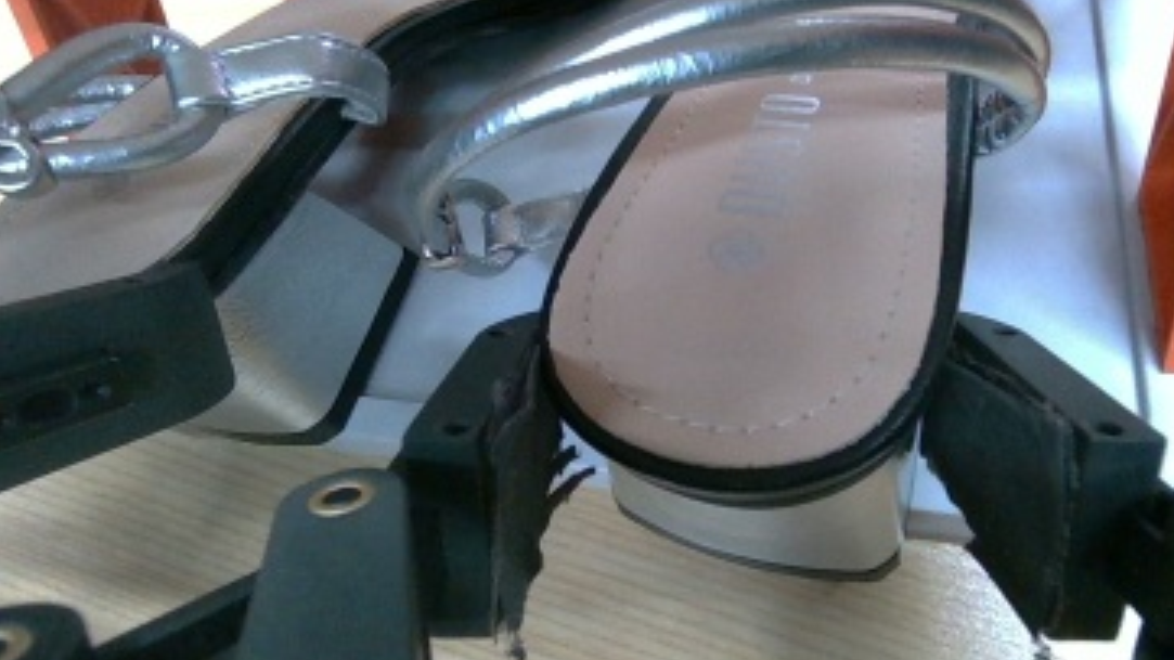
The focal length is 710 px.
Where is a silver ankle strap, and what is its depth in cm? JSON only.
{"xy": [297, 66], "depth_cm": 11.4}
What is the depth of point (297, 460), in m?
0.163
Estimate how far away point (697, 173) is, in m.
0.084
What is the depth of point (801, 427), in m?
0.065
